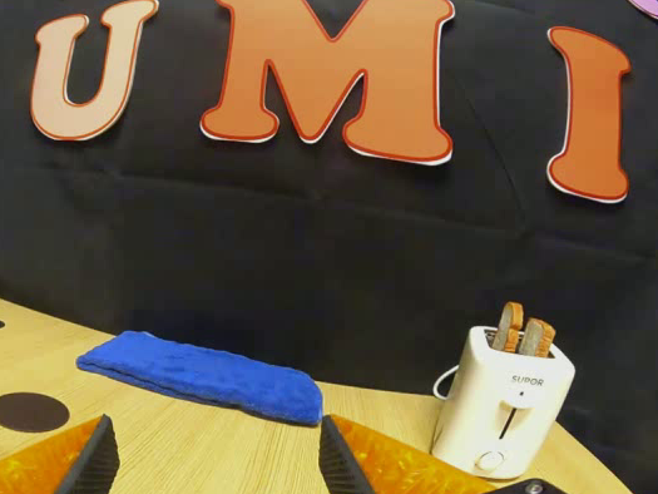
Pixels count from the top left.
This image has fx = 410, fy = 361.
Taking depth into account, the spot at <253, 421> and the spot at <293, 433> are 6 centimeters apart.
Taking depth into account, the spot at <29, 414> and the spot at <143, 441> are 14 centimeters apart.
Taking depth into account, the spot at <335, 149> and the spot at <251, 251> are 22 centimeters apart.
